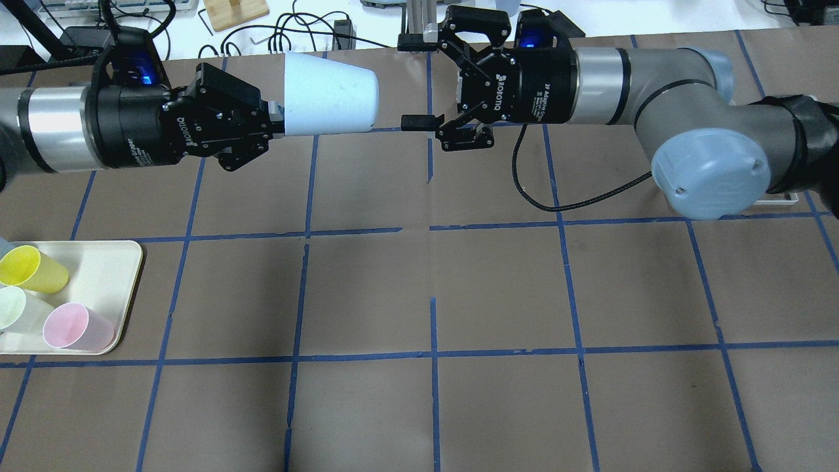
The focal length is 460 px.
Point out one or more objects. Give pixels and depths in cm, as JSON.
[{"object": "wooden stand", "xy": [222, 14], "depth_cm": 126.0}, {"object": "cream white cup", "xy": [21, 311], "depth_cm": 77.9}]
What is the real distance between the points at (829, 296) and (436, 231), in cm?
69.3
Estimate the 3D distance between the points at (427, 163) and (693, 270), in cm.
53.7
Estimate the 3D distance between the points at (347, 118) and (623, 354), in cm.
61.3
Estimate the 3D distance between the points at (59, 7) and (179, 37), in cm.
37.9
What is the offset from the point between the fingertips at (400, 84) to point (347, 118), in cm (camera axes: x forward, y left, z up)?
-4.2, 4.8, -4.5
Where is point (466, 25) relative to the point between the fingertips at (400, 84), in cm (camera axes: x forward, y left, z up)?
-5.9, -6.3, 3.4
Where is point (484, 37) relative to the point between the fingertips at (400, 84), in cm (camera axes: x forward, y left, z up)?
-5.3, -7.9, 2.6
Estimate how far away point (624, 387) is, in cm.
74.5
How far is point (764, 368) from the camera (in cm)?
74.9
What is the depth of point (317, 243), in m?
0.884
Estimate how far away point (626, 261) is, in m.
0.835
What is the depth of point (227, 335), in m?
0.817
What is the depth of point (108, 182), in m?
0.972
